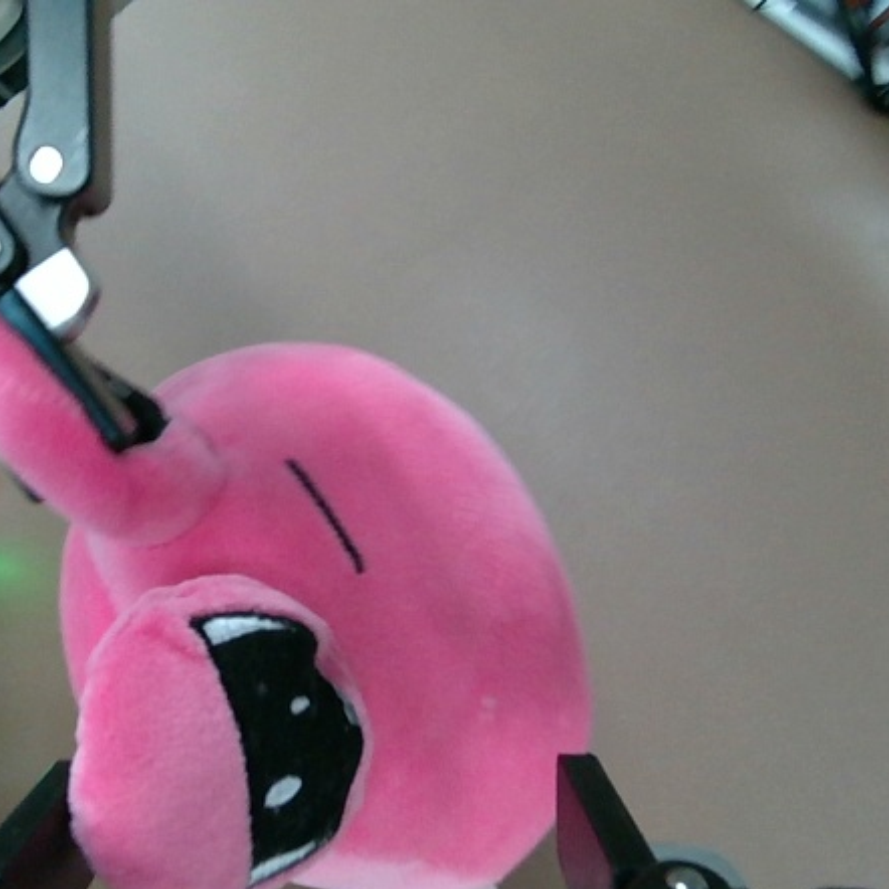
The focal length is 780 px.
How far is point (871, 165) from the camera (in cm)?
62.3
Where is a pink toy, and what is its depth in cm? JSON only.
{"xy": [250, 698], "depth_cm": 13.9}
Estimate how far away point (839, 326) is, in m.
0.587
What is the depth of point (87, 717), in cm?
13.4
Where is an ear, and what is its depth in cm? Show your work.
Position in the image: (220, 755)
Edge pixels: (71, 785), (356, 714)
Size in the image = √((356 - 71)² + (785 - 714)²) = 294 px
Real size ≈ 5.2 cm
Depth = focal length · real size / size in the image = 780 · 5.2 / 294 = 13.8 cm
